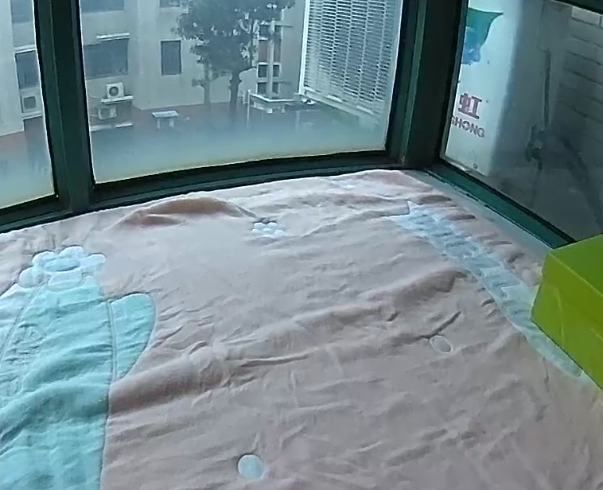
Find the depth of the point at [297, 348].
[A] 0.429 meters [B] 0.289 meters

[A] 0.429 meters

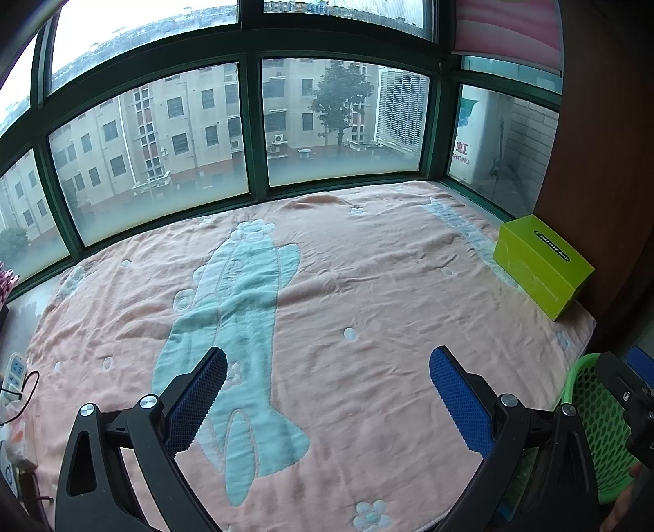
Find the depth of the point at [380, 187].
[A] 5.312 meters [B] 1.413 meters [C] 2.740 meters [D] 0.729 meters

[D] 0.729 meters

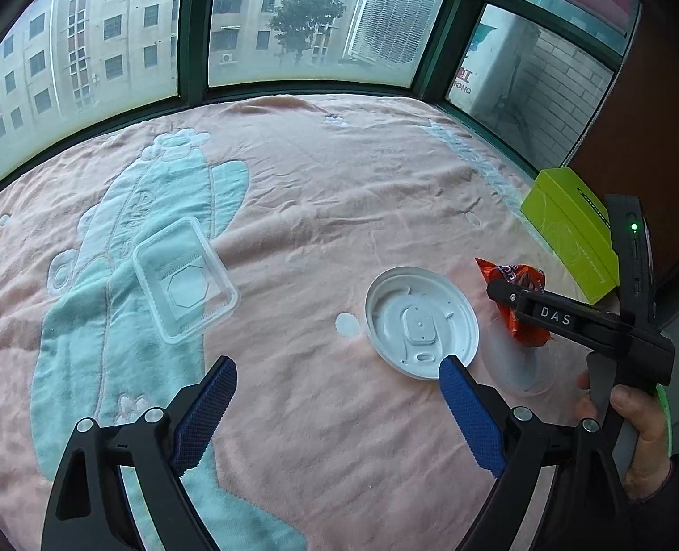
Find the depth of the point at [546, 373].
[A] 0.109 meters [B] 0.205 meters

[B] 0.205 meters

